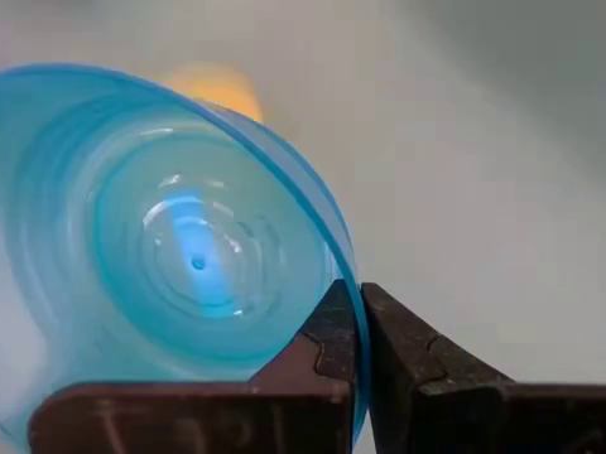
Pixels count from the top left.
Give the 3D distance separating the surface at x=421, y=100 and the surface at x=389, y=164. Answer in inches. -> ~2.2 in
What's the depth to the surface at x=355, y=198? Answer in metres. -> ~0.301 m
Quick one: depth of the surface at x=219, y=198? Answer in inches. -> ~5.6 in
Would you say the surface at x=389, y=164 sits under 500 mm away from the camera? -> yes
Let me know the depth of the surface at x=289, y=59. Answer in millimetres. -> ~349 mm
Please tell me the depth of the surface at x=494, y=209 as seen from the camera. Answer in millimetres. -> ~266 mm
